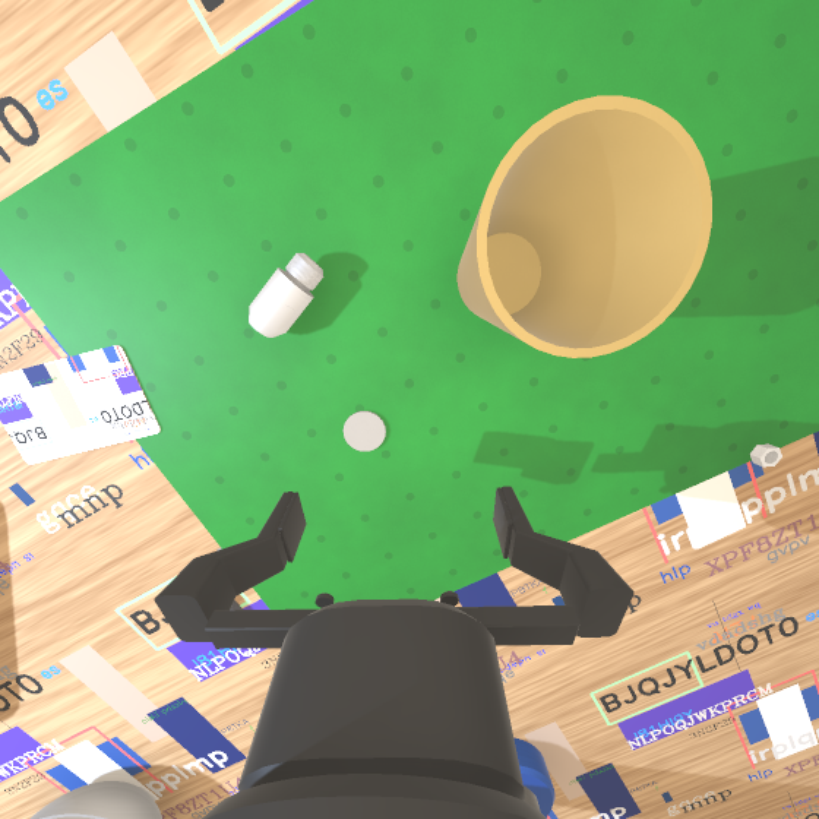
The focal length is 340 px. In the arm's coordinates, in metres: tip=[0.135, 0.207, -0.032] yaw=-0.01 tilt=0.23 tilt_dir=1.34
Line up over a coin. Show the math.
Coin: pixel (364, 430)
Going straight down, the gripper lands at: (397, 448)
Gap right in the image ≈ -0.019 m
Gap up in the image ≈ 0.013 m
Image right, in the arm's axes = (cos(yaw), sin(yaw)) = (cos(-0.01), sin(-0.01)) = (1.000, -0.010)
Image up, in the arm's axes = (-sin(yaw), cos(yaw)) = (0.010, 1.000)
Move = gap right × image right + gap up × image up = -0.019 × (1.000, -0.010) + 0.013 × (0.010, 1.000) = (-0.019, 0.013) m
New position = tip + move = (0.135, 0.207) + (-0.019, 0.013) = (0.116, 0.220) m
Distance to move = √((-0.019)² + 0.013²) = 0.023 m
Lined up before moving (within 0.02 m)? 0.023 ≥ 0.02, so no
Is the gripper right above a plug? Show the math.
Plug: pixel (285, 296)
Going straight down, the gripper lands at: (397, 448)
Gap right in the image ≈ -0.051 m
Gap up in the image ≈ 0.090 m
Image right, in the arm's axes = (cos(yaw), sin(yaw)) = (cos(-0.01), sin(-0.01)) = (1.000, -0.010)
Image up, in the arm's axes = (-sin(yaw), cos(yaw)) = (0.010, 1.000)
Move = gap right × image right + gap up × image up = -0.051 × (1.000, -0.010) + 0.090 × (0.010, 1.000) = (-0.050, 0.091) m
New position = tip + move = (0.135, 0.207) + (-0.050, 0.091) = (0.085, 0.298) m
Distance to move = √((-0.050)² + 0.091²) = 0.104 m
Lined up (within 0.02 m)? 0.104 ≥ 0.02, so no
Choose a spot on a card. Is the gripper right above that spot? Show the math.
Card: pixel (75, 405)
Going straight down, the gripper lands at: (397, 448)
Gap right in the image ≈ -0.186 m
Gap up in the image ≈ 0.035 m
Image right, in the arm's axes = (cos(yaw), sin(yaw)) = (cos(-0.01), sin(-0.01)) = (1.000, -0.010)
Image up, in the arm's axes = (-sin(yaw), cos(yaw)) = (0.010, 1.000)
Move = gap right × image right + gap up × image up = -0.186 × (1.000, -0.010) + 0.035 × (0.010, 1.000) = (-0.186, 0.037) m
New position = tip + move = (0.135, 0.207) + (-0.186, 0.037) = (-0.051, 0.244) m
Distance to move = √((-0.186)² + 0.037²) = 0.190 m
Lined up (within 0.02 m)? 0.190 ≥ 0.02, so no
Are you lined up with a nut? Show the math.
Nut: pixel (765, 455)
Going straight down, the gripper lands at: (397, 448)
Gap right in the image ≈ 0.234 m
Gap up in the image ≈ -0.014 m
Image right, in the arm's axes = (cos(yaw), sin(yaw)) = (cos(-0.01), sin(-0.01)) = (1.000, -0.010)
Image up, in the arm's axes = (-sin(yaw), cos(yaw)) = (0.010, 1.000)
Move = gap right × image right + gap up × image up = 0.234 × (1.000, -0.010) + (-0.014) × (0.010, 1.000) = (0.234, -0.016) m
New position = tip + move = (0.135, 0.207) + (0.234, -0.016) = (0.369, 0.191) m
Distance to move = √(0.234² + (-0.016)²) = 0.235 m
Lined up (within 0.02 m)? 0.235 ≥ 0.02, so no
